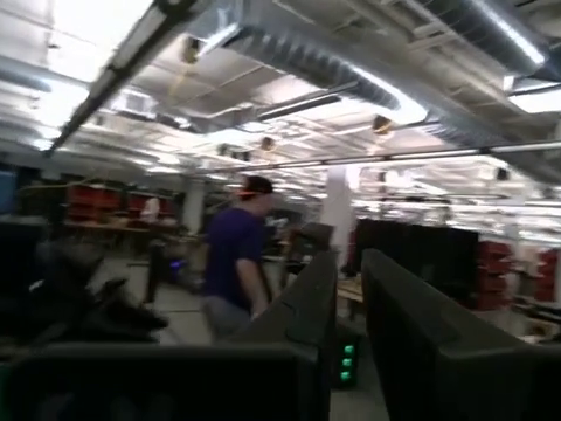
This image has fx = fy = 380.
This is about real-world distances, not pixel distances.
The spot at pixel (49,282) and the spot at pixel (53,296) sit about 2.0 cm from each other.
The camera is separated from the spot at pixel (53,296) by 54.3 cm.
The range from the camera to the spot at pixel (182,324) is 404.4 cm.
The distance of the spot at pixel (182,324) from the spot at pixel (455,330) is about 428.0 cm.
